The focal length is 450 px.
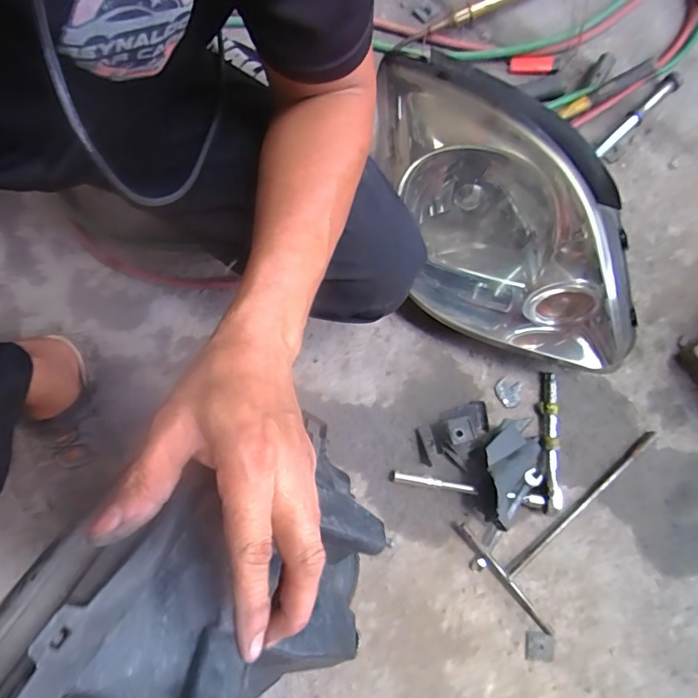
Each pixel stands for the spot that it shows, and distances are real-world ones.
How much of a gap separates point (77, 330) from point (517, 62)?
79.0 centimetres

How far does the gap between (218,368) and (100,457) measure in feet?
1.398

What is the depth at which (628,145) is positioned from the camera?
0.719m

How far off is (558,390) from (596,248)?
22.7cm

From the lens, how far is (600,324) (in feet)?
1.793

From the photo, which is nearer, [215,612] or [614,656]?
[215,612]

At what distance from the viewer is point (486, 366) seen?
650 millimetres

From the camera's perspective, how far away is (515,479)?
0.602 meters

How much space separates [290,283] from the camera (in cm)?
29.9

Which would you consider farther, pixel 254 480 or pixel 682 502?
pixel 682 502

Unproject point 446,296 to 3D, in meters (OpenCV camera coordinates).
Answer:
(0.135, -0.073, 0.630)

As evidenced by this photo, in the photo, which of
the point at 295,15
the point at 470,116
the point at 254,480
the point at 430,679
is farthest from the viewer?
the point at 430,679

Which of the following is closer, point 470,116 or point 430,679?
point 470,116

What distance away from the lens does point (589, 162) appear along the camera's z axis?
0.474 m

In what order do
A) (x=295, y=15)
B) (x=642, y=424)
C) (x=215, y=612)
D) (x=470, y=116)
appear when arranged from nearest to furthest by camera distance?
(x=215, y=612) → (x=295, y=15) → (x=470, y=116) → (x=642, y=424)

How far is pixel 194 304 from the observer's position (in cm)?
67.0

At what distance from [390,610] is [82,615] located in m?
0.498

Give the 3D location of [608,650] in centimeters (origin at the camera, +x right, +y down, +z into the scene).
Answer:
(33.9, 39.5, 59.3)

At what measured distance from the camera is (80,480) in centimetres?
57.1

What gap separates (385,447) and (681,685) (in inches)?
19.15

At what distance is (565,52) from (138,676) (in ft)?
3.050

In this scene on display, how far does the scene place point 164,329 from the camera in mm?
660

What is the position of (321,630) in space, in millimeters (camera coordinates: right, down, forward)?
(-20, 209, 336)
